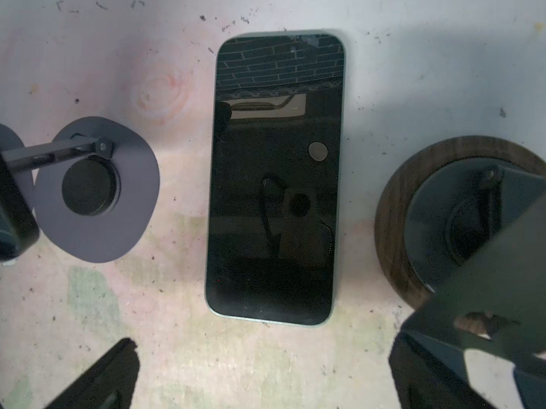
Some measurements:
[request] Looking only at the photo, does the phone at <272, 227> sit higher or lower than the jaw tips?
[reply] higher
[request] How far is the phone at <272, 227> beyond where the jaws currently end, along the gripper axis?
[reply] 0.060 m
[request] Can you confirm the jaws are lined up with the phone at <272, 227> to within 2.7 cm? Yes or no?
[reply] yes
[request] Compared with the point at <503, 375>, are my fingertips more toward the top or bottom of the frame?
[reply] top
